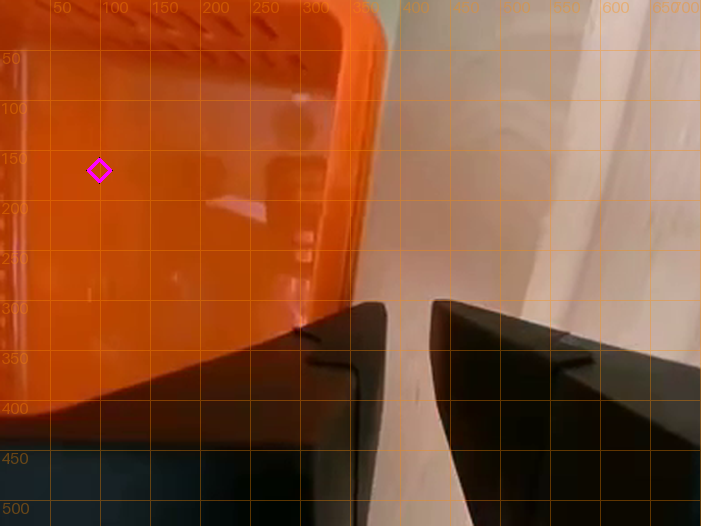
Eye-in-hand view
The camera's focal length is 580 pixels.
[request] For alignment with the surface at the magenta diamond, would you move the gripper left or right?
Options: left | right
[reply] left
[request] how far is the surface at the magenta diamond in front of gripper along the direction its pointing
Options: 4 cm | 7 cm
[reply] 7 cm
